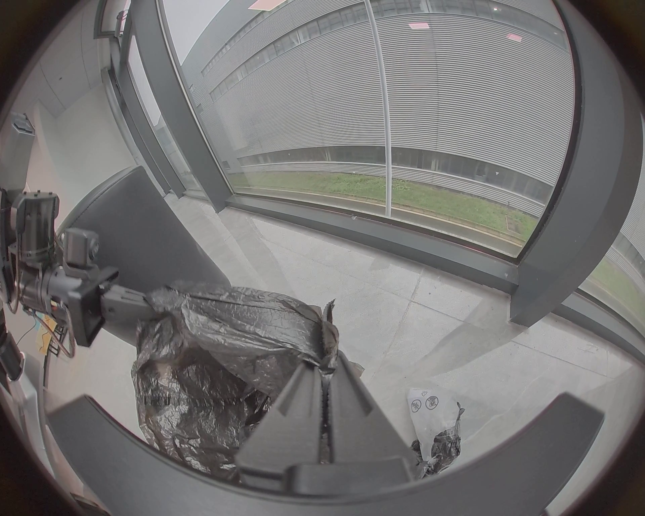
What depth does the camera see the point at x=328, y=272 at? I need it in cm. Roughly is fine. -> about 51cm
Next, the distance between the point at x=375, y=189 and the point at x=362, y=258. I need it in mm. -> about 208mm
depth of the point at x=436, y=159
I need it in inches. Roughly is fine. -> about 13in
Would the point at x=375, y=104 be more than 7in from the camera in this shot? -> yep
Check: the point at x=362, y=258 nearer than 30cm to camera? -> nope
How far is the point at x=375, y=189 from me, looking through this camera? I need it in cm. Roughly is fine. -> about 48cm
